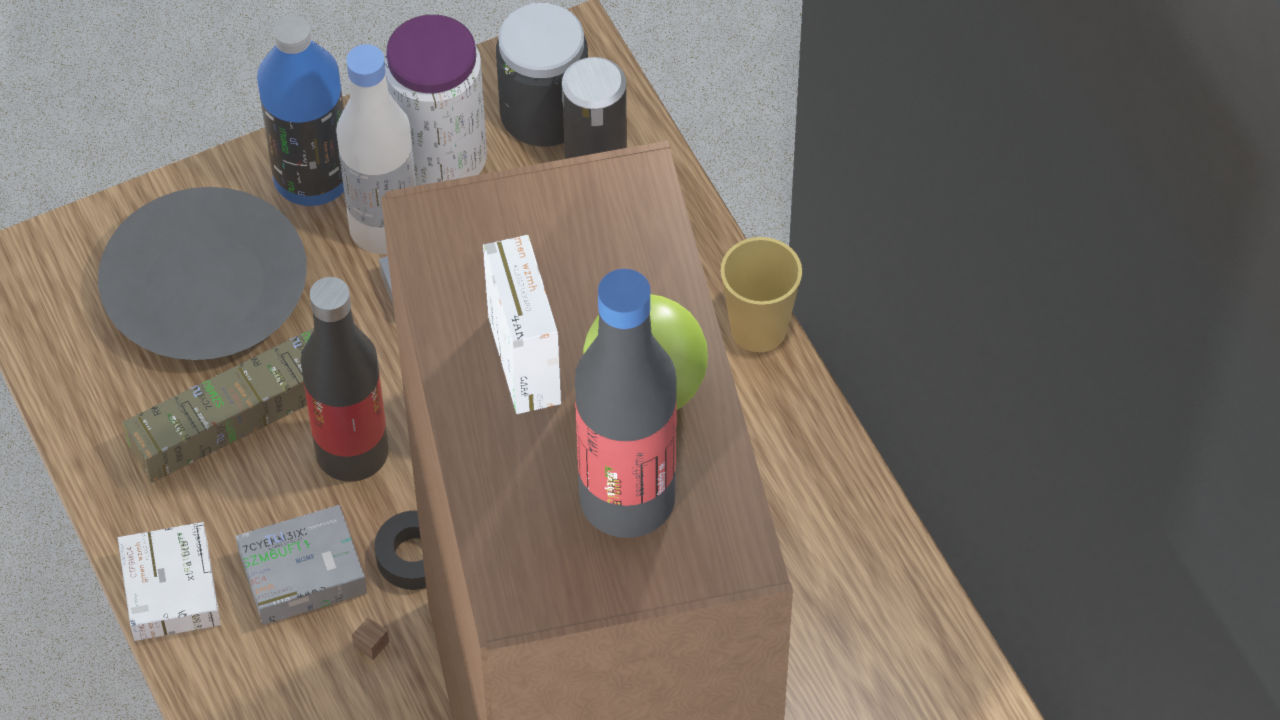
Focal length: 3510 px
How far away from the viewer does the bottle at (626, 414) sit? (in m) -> Approx. 2.05 m
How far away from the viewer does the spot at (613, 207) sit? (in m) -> Approx. 2.30 m
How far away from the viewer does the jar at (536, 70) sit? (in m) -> Approx. 2.93 m
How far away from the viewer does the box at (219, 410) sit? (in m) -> Approx. 2.84 m
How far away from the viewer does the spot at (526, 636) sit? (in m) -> Approx. 2.13 m
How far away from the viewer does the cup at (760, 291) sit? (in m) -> Approx. 2.91 m
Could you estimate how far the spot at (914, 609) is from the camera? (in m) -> Approx. 2.78 m
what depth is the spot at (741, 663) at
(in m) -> Approx. 2.22 m
